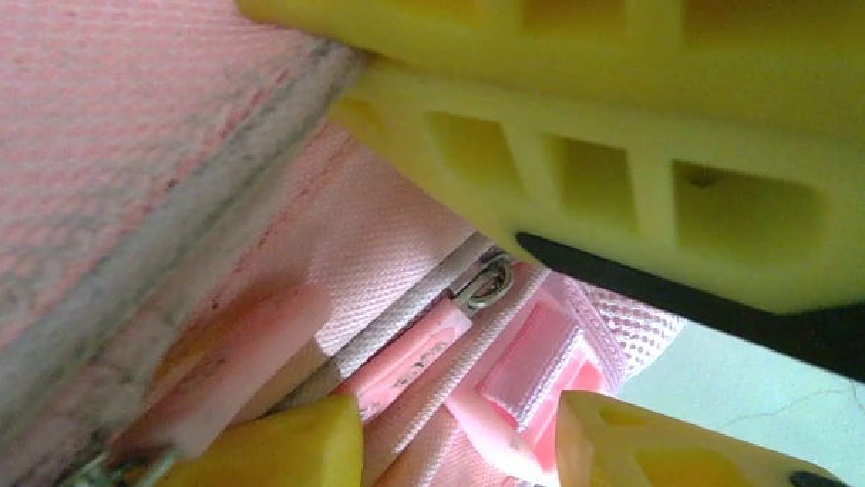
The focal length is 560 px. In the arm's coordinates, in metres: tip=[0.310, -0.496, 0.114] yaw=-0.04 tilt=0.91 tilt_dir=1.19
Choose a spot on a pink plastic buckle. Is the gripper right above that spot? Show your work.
Pink plastic buckle: at (527, 390)
Spot straight below the gripper: (431, 423)
Error right in the picture ≈ 0.021 m
Error up in the picture ≈ 0.007 m
Picture right, in the arm's axes = (cos(yaw), sin(yaw)) = (cos(-0.04), sin(-0.04)) = (0.999, -0.040)
Picture up, in the arm's axes = (-sin(yaw), cos(yaw)) = (0.040, 0.999)
Move = error right × picture right + error up × picture up = 0.021 × (0.999, -0.040) + 0.007 × (0.040, 0.999) = (0.021, 0.006) m
Target = tip + move = (0.310, -0.496) + (0.021, 0.006) = (0.331, -0.490) m
Length of the move = √(0.021² + 0.006²) = 0.022 m
Lined up (within 0.02 m)? 0.022 ≥ 0.02, so no
